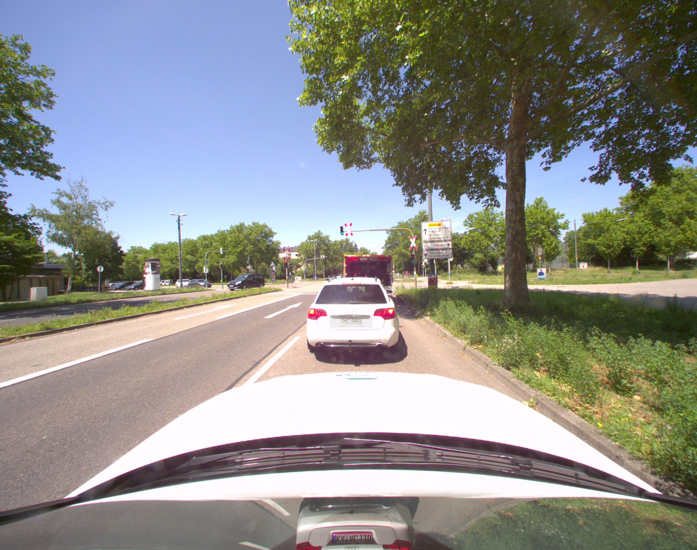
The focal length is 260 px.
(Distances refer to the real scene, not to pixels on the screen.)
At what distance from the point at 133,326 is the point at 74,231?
32.8 m

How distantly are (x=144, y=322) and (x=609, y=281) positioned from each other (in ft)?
94.3

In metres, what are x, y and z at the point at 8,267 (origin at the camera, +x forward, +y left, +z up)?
(21.38, 26.78, 0.57)

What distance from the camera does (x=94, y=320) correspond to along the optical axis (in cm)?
893

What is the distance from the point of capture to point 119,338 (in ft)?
22.2

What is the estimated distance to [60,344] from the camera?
6.29 metres

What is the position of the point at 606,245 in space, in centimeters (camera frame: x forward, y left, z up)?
(3682, -3682, 421)

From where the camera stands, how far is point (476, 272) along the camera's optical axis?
58.2 meters

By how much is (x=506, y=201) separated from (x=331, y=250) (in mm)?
72991

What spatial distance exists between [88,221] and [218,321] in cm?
3707

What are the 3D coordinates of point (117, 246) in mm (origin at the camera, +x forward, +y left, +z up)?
(37286, 32058, 3925)

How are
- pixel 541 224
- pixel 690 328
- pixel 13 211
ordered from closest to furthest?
pixel 690 328, pixel 13 211, pixel 541 224

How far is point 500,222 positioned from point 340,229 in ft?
123

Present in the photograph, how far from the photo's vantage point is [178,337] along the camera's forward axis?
261 inches

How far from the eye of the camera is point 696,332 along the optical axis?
159 inches

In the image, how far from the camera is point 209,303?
48.9 feet

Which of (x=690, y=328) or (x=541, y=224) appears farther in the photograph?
(x=541, y=224)

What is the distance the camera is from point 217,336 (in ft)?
22.0

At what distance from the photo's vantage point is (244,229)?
231 feet

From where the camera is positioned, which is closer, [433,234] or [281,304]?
[281,304]

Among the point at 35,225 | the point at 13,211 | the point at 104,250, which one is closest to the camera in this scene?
the point at 13,211

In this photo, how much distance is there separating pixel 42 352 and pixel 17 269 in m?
27.0

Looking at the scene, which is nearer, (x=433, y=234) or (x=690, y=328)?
(x=690, y=328)
